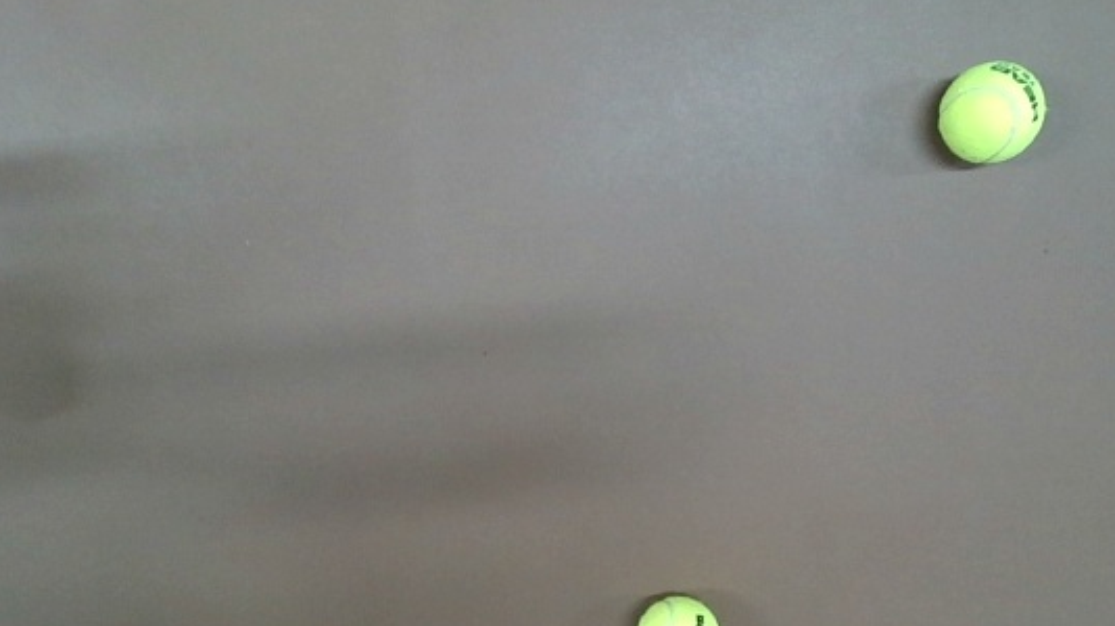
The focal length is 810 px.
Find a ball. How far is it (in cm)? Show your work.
Location: (990, 109)
Edges: (970, 70), (1012, 154)
Size in pixels = sqrt((1012 - 970)**2 + (154 - 70)**2) = 94 px
Physical size ~ 6.2 cm
Distance from the camera = focal length * physical size / size in pixels = 810 * 6.2 / 94 = 53.4 cm
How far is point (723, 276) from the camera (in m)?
0.61
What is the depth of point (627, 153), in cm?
59.1
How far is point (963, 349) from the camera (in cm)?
61.8
